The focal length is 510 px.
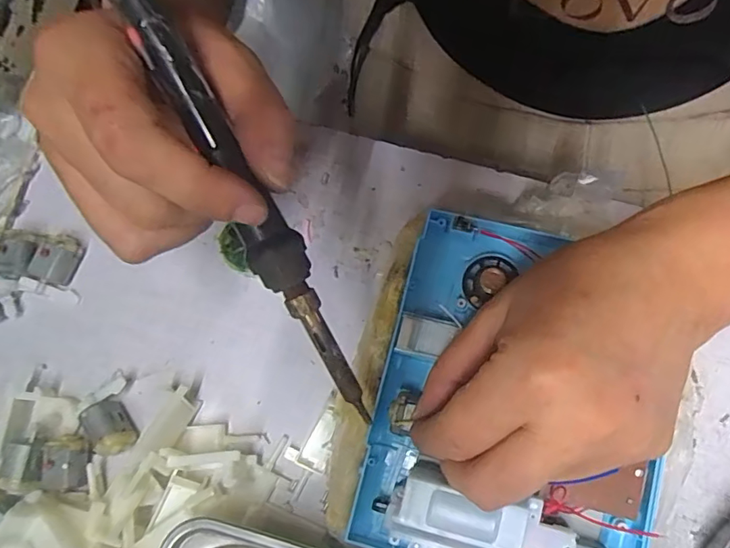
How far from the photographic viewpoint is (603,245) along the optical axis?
185 millimetres

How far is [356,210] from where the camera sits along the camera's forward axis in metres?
0.310

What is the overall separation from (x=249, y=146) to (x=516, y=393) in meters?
0.125

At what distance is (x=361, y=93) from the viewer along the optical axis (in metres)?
0.453

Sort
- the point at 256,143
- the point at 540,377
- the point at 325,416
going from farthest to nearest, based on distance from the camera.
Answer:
the point at 325,416, the point at 256,143, the point at 540,377

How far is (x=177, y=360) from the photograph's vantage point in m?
0.302

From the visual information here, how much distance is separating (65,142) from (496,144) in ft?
0.890

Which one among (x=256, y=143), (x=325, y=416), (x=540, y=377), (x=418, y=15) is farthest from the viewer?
(x=418, y=15)

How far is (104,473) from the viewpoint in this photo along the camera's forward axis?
0.289 m

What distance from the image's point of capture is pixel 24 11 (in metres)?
0.386

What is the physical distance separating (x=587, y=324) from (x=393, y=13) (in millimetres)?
305

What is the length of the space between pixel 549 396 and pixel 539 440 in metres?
0.017

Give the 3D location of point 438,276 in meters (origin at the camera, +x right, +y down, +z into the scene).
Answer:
(0.039, 0.002, 0.258)

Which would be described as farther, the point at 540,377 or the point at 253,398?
the point at 253,398

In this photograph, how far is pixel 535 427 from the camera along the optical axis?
0.512ft

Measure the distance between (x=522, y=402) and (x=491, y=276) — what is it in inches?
3.76

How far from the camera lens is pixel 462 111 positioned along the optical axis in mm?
382

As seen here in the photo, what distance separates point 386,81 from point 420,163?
0.455ft

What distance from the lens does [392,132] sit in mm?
413

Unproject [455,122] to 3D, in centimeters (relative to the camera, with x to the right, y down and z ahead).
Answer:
(7.0, -11.0, 38.7)

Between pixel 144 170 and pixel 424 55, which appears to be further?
pixel 424 55

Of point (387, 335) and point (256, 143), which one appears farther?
point (387, 335)

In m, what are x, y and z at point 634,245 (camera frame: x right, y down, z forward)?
(0.100, -0.010, 0.180)
